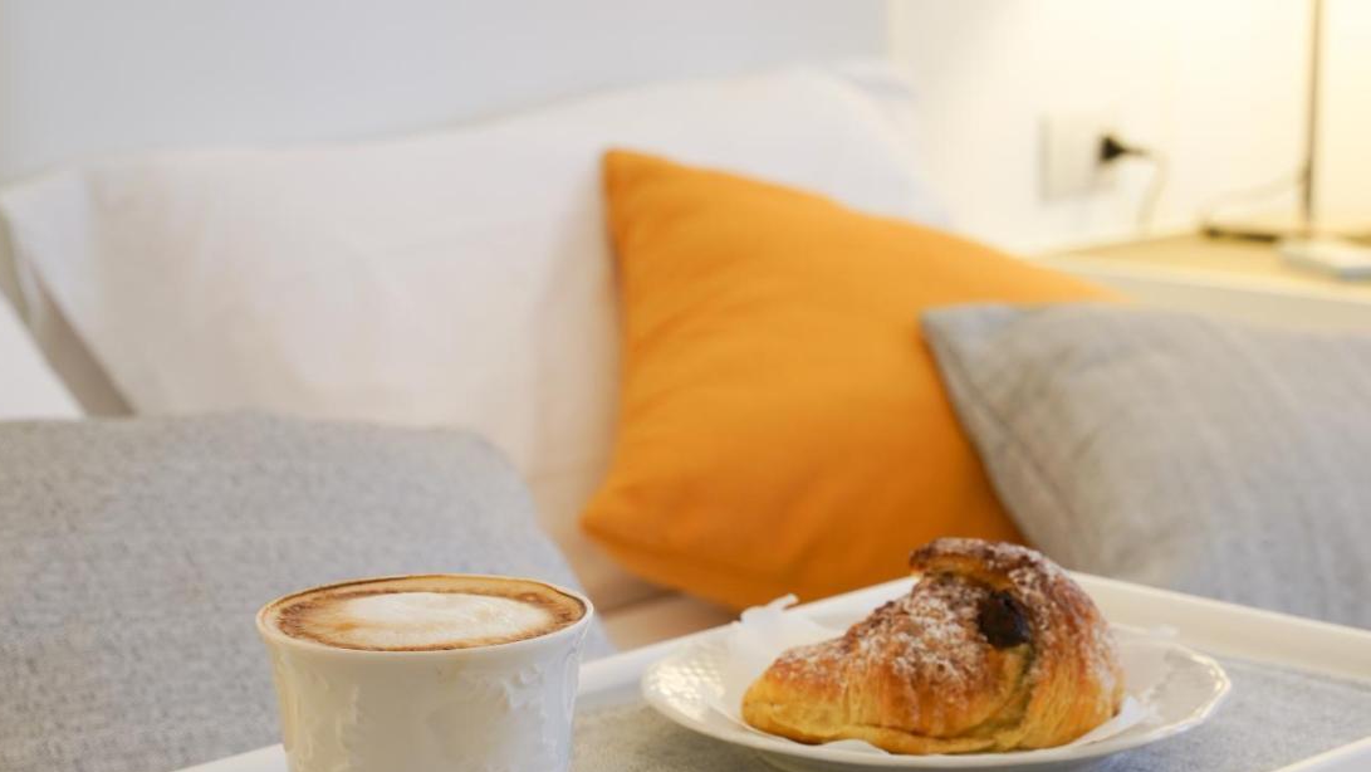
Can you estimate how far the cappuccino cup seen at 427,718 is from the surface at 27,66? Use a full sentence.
The straight-line distance between the surface at 27,66 and the cappuccino cup seen at 427,718 is 95.1 cm.
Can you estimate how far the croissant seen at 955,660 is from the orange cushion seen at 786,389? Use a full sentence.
The straight-line distance between the orange cushion seen at 786,389 and the croissant seen at 955,660 is 70.3 cm.
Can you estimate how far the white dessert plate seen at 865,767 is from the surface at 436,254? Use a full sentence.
The straight-line distance between the surface at 436,254 and the white dessert plate seen at 865,767 is 81.9 cm.
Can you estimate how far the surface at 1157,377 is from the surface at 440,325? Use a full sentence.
The straight-line distance between the surface at 440,325 and the surface at 1157,377 is 42.1 cm.
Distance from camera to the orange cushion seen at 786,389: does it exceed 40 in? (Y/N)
Y
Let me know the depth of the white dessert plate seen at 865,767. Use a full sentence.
In this image, the depth of the white dessert plate seen at 865,767 is roughly 92.3 cm.
